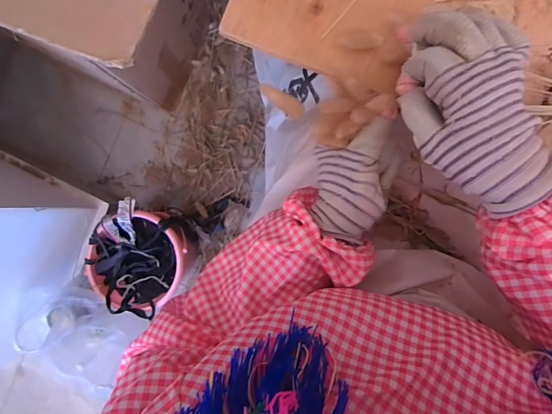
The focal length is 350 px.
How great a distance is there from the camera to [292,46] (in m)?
0.34

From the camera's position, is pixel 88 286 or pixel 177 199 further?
pixel 177 199

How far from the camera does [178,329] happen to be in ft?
1.06

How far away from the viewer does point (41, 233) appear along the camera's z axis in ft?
2.27

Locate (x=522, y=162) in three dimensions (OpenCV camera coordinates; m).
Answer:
(0.163, -0.030, 0.248)

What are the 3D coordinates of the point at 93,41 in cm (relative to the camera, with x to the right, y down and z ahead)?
(-18.2, -16.5, 33.8)

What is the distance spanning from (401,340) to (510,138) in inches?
6.26

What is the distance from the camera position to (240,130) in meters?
0.93

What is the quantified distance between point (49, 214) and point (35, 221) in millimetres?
36

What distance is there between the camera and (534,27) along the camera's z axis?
0.33 meters

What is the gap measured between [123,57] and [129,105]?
0.70 meters

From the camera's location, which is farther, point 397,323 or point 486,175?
point 397,323

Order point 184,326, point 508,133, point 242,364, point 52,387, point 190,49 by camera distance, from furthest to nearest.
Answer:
point 52,387
point 190,49
point 184,326
point 508,133
point 242,364

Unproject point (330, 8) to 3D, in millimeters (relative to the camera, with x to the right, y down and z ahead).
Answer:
(51, -188, 340)

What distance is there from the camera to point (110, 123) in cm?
97.2

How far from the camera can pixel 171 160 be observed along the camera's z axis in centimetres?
94.8

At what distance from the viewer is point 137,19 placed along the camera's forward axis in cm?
33.3

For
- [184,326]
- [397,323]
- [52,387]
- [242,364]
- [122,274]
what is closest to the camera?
[242,364]

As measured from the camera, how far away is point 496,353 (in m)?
0.28

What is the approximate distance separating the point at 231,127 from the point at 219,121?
36 millimetres

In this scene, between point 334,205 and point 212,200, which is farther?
point 212,200

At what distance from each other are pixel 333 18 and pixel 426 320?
28.0 cm

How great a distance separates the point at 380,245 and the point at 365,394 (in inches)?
9.54
